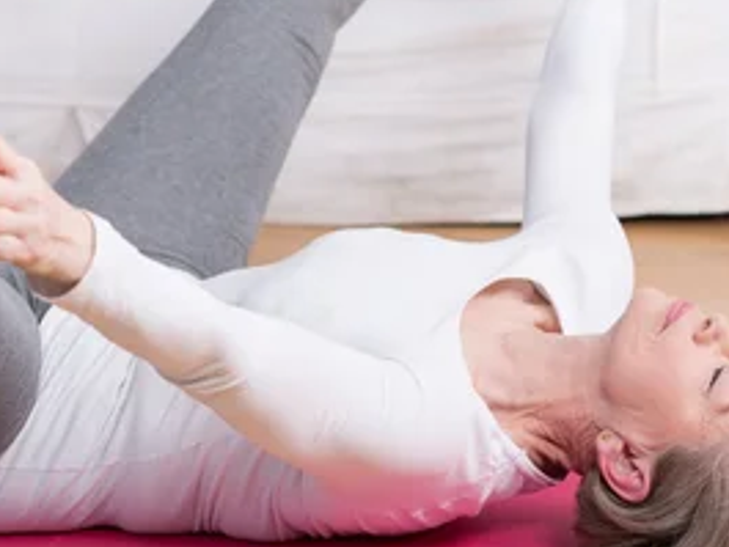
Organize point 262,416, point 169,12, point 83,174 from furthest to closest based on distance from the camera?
point 169,12 → point 83,174 → point 262,416

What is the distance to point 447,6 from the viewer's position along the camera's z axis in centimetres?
479

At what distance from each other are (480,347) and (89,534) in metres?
0.40

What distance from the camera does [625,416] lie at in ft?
10.2

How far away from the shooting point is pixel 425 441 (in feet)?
10.00

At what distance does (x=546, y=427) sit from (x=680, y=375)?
16 centimetres

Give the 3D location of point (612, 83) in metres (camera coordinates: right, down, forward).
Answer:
(0.24, -0.19, 3.81)

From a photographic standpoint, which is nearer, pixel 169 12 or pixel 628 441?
pixel 628 441

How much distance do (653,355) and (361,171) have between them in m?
1.85

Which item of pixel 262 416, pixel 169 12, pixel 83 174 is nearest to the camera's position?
pixel 262 416

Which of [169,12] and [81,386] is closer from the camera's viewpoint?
[81,386]

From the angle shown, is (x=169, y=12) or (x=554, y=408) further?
(x=169, y=12)

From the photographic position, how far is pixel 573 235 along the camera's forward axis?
11.6 ft

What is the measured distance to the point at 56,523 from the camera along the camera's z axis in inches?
132

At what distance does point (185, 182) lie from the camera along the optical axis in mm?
3672

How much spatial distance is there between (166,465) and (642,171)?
1687mm

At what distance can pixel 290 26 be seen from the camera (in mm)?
3920

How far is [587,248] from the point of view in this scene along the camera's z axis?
349 centimetres

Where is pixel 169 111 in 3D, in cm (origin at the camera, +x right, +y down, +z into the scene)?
(-19, -16, 374)

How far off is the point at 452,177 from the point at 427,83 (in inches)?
4.9

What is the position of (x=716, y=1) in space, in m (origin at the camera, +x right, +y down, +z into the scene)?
(0.44, -0.34, 4.81)

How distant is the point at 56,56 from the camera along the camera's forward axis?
4943 mm

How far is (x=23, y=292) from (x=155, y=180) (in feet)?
0.98
